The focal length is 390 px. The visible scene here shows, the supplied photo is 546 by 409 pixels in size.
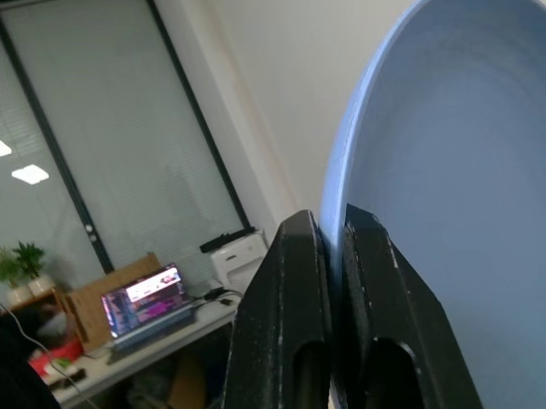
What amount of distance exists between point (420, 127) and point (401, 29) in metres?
0.040

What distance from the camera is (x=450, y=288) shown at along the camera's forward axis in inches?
5.24

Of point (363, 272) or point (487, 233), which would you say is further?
point (487, 233)

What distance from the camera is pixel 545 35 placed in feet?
0.489

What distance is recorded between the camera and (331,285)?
0.250 feet

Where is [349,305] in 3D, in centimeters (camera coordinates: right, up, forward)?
(1.4, -1.8, 7.0)

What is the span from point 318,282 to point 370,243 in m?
0.014

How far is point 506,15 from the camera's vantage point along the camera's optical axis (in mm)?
138

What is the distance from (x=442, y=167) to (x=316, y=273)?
0.287 ft

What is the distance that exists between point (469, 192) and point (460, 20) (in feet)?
0.197

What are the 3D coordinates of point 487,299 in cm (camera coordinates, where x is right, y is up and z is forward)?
(8.1, -3.6, 14.6)

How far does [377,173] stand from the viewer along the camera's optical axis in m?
0.117

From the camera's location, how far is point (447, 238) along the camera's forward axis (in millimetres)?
134

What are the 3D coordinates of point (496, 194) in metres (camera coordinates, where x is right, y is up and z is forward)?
(0.089, 0.004, 0.153)

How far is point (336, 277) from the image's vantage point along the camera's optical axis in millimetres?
76

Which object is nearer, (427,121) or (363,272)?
(363,272)

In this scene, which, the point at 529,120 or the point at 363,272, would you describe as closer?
the point at 363,272

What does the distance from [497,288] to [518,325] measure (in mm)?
20

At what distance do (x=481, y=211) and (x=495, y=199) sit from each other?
0.038 ft

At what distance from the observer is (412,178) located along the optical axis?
0.414ft

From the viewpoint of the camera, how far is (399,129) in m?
0.123
